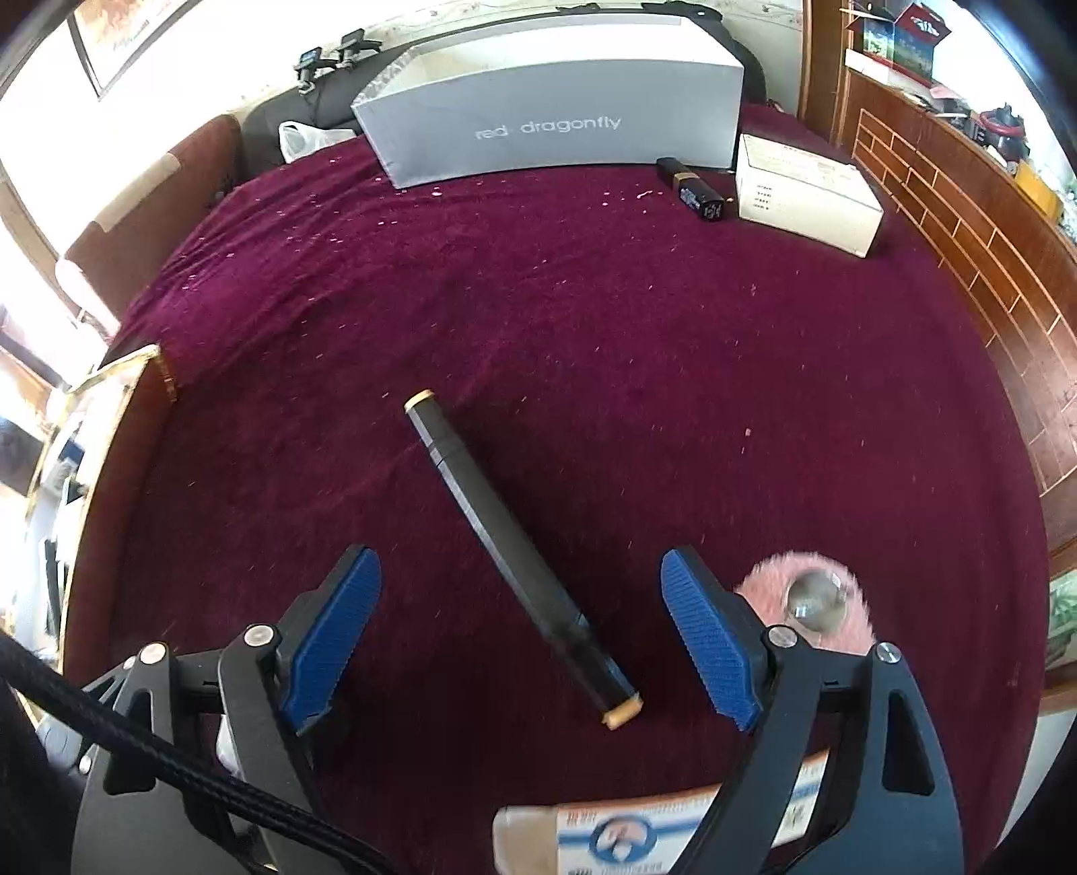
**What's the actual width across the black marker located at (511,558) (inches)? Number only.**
0.6

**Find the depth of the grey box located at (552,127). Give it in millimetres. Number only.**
239

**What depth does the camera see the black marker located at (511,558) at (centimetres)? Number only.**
12.9

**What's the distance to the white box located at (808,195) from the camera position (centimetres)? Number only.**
17.8

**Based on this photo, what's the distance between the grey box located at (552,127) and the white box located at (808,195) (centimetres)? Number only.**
18.4

